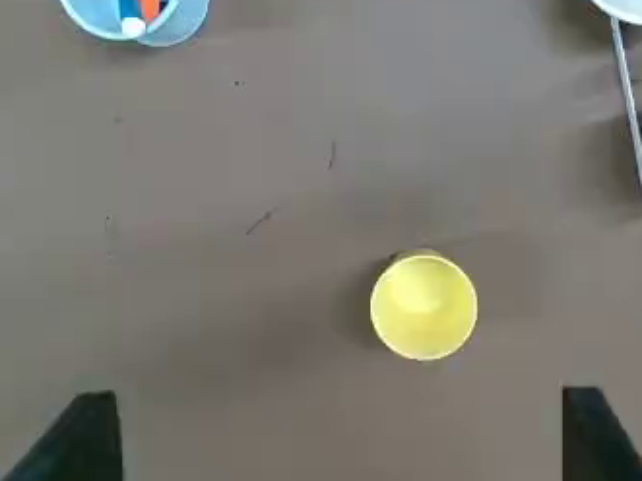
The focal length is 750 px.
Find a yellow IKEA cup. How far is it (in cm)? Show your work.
Location: (421, 305)
Endpoints: (371, 305), (476, 305)
Size in the image = 476 - 371 = 105 px
Real size ≈ 7.6 cm
Distance = focal length × real size / size in the image = 750 × 7.6 / 105 = 54.3 cm
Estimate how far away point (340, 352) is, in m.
0.62
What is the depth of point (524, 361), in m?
0.62
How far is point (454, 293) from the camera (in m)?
0.57
